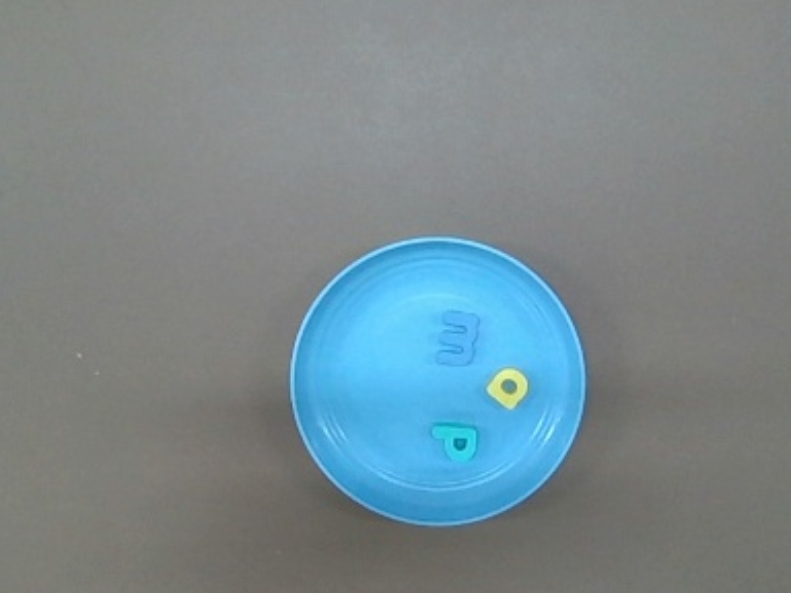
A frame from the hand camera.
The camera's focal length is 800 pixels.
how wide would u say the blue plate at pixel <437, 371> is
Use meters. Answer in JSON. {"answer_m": 0.196}
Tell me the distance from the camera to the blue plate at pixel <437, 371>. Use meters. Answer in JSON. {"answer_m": 0.554}
